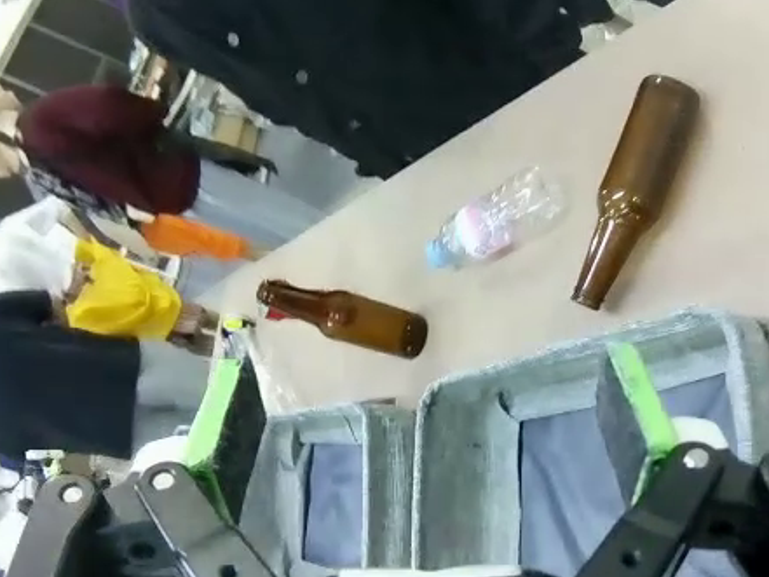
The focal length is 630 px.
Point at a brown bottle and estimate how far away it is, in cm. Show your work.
Pixel: (660, 126)
Edges: (588, 305), (677, 81)
Apparent span = √((677 − 588)² + (305 − 81)²) = 241 px
Physical span ≈ 19.6 cm
Distance from the camera = focal length × physical span ÷ apparent span = 630 × 19.6 ÷ 241 = 51.2 cm
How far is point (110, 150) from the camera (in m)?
1.96
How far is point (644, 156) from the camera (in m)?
0.48
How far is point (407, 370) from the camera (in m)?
0.70
